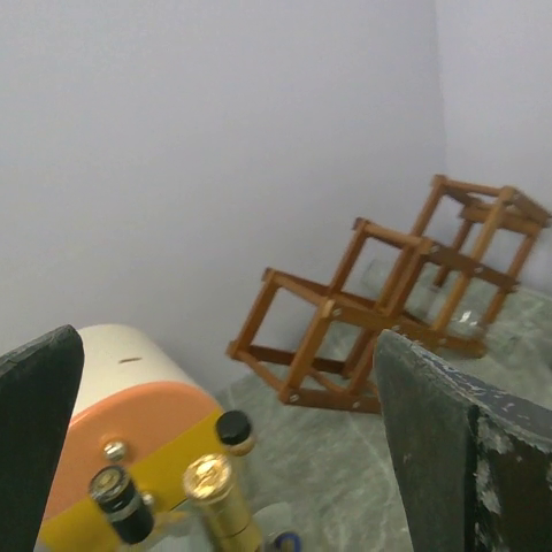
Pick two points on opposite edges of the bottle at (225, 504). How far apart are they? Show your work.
Physical span ~ 2.5 cm
Edge pixels: (200, 516), (243, 497)
Span in pixels = sqrt((243 - 200)**2 + (516 - 497)**2) = 47 px
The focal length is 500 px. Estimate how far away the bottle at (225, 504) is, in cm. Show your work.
Depth = focal length * physical span / span in pixels = 500 * 2.5 / 47 = 26.6 cm
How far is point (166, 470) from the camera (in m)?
0.50
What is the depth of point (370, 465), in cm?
61.7
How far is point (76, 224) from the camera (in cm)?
61.8
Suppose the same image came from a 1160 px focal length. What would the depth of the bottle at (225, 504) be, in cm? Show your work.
Depth = focal length * physical span / span in pixels = 1160 * 2.5 / 47 = 61.7 cm
